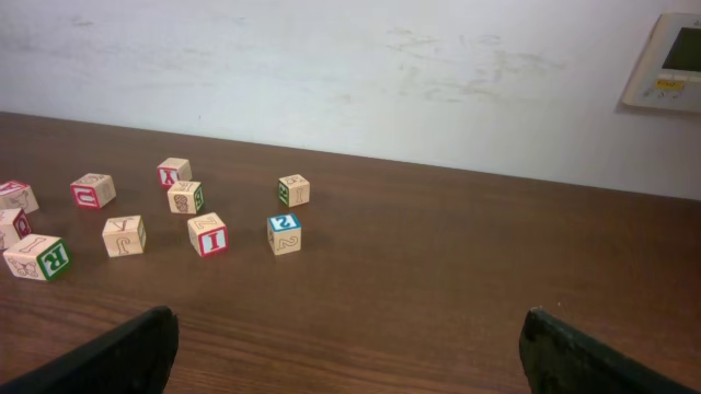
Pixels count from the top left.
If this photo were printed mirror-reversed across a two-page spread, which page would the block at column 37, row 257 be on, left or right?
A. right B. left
A

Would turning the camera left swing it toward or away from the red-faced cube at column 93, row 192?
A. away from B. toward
B

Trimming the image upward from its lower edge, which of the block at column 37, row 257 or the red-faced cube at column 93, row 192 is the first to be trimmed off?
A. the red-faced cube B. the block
B

